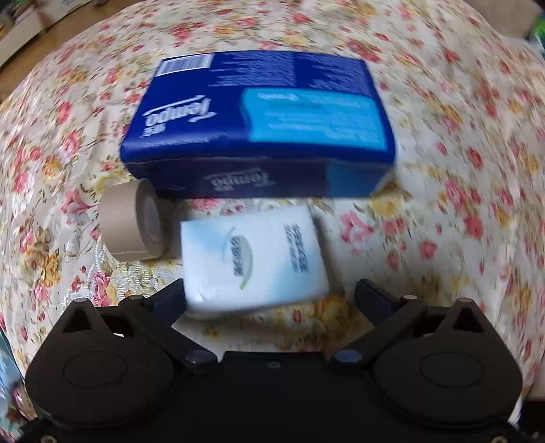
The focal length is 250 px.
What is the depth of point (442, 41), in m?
0.229
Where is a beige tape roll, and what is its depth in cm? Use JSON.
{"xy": [133, 222], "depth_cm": 11.2}
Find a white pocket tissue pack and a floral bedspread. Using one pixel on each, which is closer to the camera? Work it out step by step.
White pocket tissue pack: at (254, 262), depth ≈ 12.1 cm
Floral bedspread: at (460, 170), depth ≈ 18.5 cm
Compare the depths: 12.1 < 18.5
Closer: white pocket tissue pack
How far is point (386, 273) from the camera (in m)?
0.150
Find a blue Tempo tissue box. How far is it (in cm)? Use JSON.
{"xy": [262, 119], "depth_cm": 12.0}
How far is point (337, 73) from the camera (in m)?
0.135
